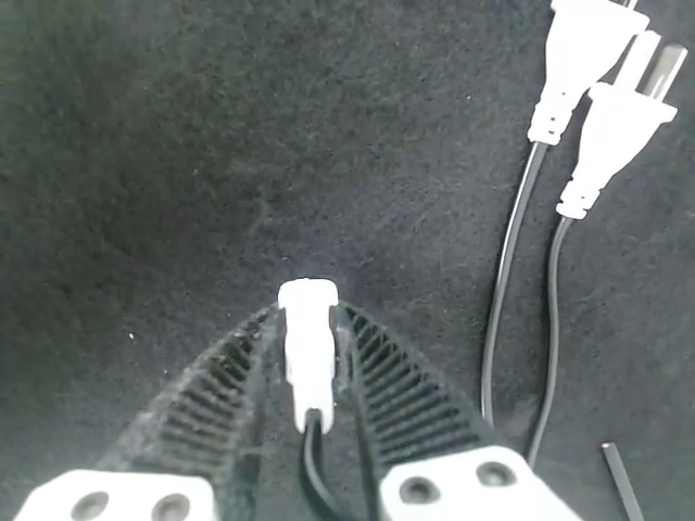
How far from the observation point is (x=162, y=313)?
6.23 inches

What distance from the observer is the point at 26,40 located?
0.134 metres

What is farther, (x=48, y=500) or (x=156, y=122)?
(x=156, y=122)

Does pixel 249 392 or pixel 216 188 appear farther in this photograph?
pixel 216 188

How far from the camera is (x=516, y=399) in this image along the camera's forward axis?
0.576 feet

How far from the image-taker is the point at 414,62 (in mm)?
141

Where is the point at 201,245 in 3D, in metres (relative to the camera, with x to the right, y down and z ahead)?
(-0.043, -0.002, 0.153)

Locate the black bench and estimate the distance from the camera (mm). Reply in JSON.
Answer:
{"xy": [163, 130], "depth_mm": 142}

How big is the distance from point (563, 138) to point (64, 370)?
0.174 m

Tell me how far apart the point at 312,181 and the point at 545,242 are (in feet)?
0.255

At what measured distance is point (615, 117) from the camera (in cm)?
14.2

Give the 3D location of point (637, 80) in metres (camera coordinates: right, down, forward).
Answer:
(0.087, -0.050, 0.144)

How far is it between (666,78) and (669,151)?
0.077 ft

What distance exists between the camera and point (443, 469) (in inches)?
3.03

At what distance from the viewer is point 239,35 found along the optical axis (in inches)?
5.37

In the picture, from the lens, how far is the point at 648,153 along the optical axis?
154 millimetres

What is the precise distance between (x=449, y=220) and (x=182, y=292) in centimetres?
8.7

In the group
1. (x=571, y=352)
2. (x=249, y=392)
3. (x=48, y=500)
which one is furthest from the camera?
(x=571, y=352)
